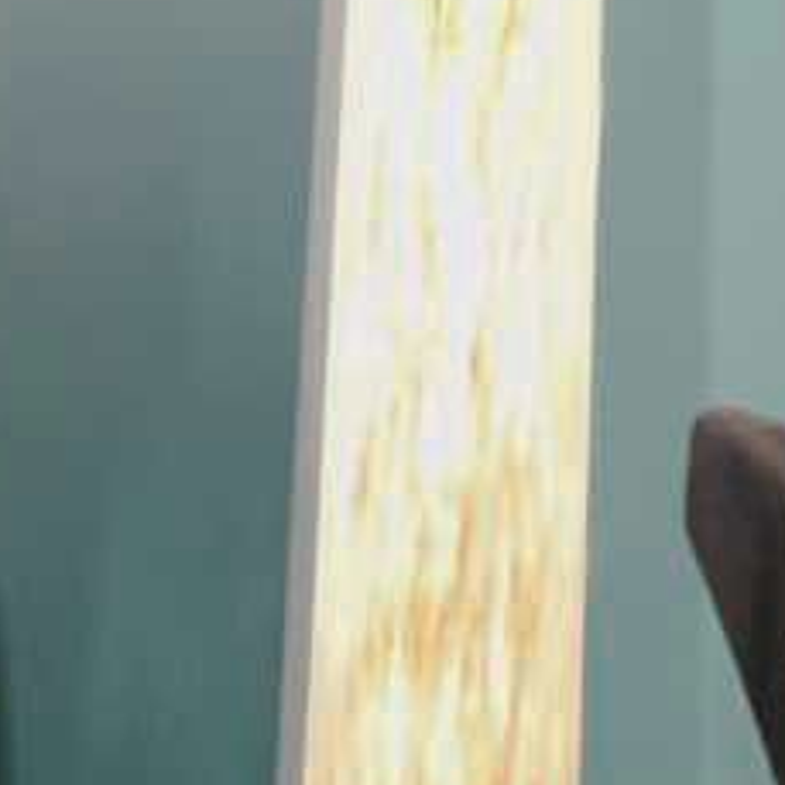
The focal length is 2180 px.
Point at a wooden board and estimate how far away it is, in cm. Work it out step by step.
Position in the image: (447, 354)
Edge pixels: (324, 328), (591, 336)
Size in the image = √((591 - 324)² + (336 - 328)²) = 267 px
Real size ≈ 1.7 cm
Distance from the camera = focal length · real size / size in the image = 2180 · 1.7 / 267 = 13.9 cm
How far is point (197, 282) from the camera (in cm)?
18.7
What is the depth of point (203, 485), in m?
0.184
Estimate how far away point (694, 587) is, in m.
0.184
